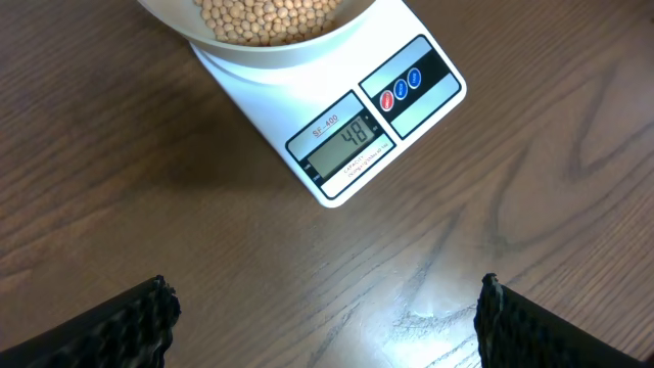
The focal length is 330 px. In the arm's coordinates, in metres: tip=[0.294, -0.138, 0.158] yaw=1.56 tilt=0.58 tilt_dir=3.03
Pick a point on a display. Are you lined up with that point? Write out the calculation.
Display: pixel (351, 139)
Where the gripper would land: (314, 253)
Gap right in the picture ≈ 0.026 m
Gap up in the picture ≈ 0.086 m
Picture right, in the arm's axes = (cos(yaw), sin(yaw)) = (cos(1.56), sin(1.56)) = (0.011, 1.000)
Picture up, in the arm's axes = (-sin(yaw), cos(yaw)) = (-1.000, 0.011)
Move = gap right × picture right + gap up × picture up = 0.026 × (0.011, 1.000) + 0.086 × (-1.000, 0.011) = (-0.086, 0.027) m
Target = tip + move = (0.294, -0.138) + (-0.086, 0.027) = (0.208, -0.111) m
Distance to move = √((-0.086)² + 0.027²) = 0.090 m
Lined up (within 0.02 m)? 0.090 ≥ 0.02, so no
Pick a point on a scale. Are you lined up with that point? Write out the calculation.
Scale: pixel (341, 110)
Where the gripper would land: (314, 253)
Gap right in the picture ≈ 0.019 m
Gap up in the picture ≈ 0.108 m
Picture right, in the arm's axes = (cos(yaw), sin(yaw)) = (cos(1.56), sin(1.56)) = (0.011, 1.000)
Picture up, in the arm's axes = (-sin(yaw), cos(yaw)) = (-1.000, 0.011)
Move = gap right × picture right + gap up × picture up = 0.019 × (0.011, 1.000) + 0.108 × (-1.000, 0.011) = (-0.108, 0.020) m
Target = tip + move = (0.294, -0.138) + (-0.108, 0.020) = (0.186, -0.118) m
Distance to move = √((-0.108)² + 0.020²) = 0.110 m
Lined up (within 0.02 m)? 0.110 ≥ 0.02, so no
